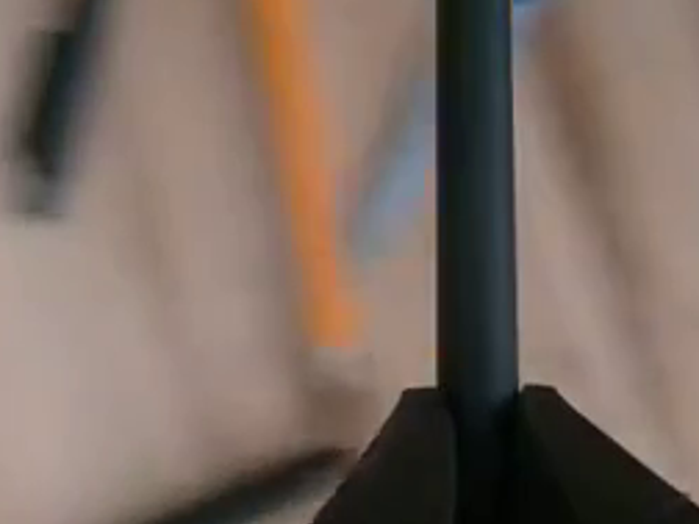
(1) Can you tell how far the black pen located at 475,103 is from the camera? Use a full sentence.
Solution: The black pen located at 475,103 is at a depth of 10.3 cm.
